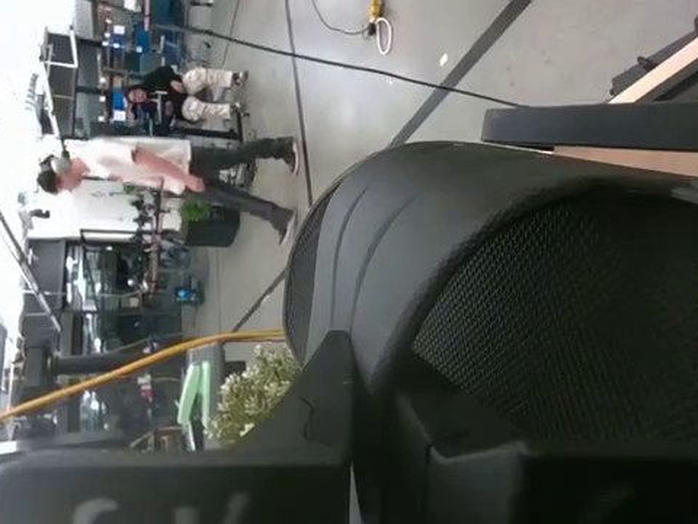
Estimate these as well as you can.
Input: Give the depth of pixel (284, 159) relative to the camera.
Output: 3.76 metres.
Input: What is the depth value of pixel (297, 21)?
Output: 3.58 metres.
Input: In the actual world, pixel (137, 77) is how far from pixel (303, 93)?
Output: 2.28 metres.
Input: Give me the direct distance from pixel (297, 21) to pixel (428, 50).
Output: 1.93 metres.
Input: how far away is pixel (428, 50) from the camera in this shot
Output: 2.06 metres.
